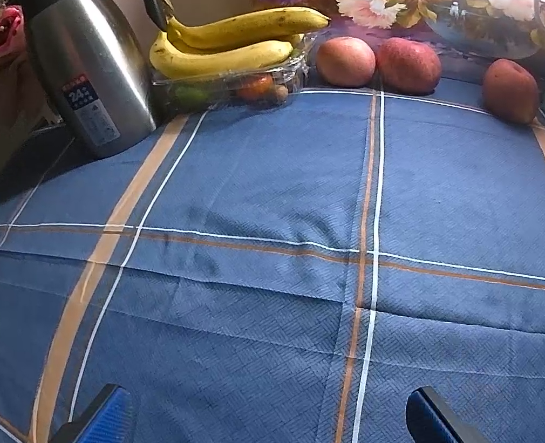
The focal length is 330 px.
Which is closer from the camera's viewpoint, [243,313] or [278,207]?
[243,313]

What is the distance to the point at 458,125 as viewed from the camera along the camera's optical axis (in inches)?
12.08

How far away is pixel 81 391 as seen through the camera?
0.619ft

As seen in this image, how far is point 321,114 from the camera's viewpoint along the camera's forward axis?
13.42 inches

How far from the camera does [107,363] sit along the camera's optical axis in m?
0.201

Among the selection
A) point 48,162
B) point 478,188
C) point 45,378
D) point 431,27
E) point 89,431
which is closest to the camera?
point 89,431

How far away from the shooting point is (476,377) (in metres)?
0.158

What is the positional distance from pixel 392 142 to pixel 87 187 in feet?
1.080

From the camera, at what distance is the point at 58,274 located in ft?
0.869

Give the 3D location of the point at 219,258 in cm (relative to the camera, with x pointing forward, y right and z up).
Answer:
(24.3, -3.9, -2.7)

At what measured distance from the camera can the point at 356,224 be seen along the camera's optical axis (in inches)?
9.56

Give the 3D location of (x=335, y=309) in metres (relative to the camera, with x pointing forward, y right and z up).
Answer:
(0.201, 0.040, -0.055)

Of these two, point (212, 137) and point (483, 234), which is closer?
point (483, 234)

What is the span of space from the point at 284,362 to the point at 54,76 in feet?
1.207

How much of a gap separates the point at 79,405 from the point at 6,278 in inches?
7.91

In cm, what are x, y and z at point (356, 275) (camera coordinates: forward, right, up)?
(21.6, 5.7, -3.5)

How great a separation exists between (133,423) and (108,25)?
1.266 feet

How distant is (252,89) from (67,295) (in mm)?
287

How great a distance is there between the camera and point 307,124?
0.332 meters

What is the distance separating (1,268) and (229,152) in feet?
0.970

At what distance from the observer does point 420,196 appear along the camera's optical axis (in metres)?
0.253

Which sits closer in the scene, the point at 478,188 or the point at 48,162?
the point at 478,188

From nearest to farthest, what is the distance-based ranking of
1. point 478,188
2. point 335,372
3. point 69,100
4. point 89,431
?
point 89,431 → point 335,372 → point 478,188 → point 69,100
